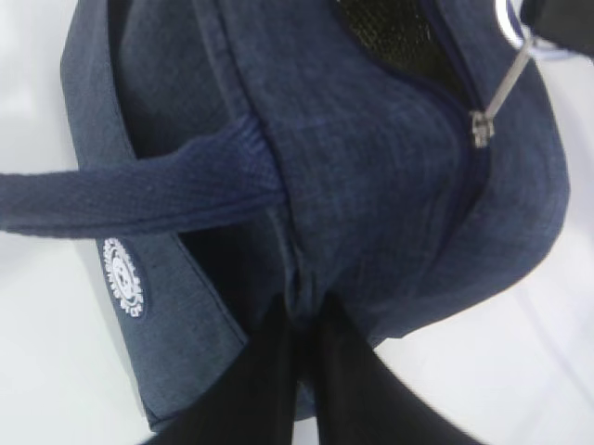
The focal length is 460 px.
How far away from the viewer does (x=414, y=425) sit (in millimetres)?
65

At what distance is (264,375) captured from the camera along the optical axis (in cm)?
8.0

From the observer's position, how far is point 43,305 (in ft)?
0.878

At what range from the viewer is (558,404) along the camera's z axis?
38.6 centimetres

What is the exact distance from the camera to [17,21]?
0.313m

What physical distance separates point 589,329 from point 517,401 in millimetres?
118

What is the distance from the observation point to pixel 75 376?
262mm

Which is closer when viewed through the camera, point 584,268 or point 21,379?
point 21,379

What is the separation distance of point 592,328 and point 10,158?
1.628ft

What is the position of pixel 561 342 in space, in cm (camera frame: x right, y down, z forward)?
(23.5, 12.0, 40.9)

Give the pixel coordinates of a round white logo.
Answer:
(122, 275)

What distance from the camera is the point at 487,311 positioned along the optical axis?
0.389 metres

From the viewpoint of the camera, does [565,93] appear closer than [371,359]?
No

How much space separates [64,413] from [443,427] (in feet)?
0.836

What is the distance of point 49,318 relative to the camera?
0.267 m

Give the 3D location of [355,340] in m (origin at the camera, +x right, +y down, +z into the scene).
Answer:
(0.012, 0.027, 0.091)

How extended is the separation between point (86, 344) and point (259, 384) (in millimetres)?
230

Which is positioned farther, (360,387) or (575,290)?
(575,290)
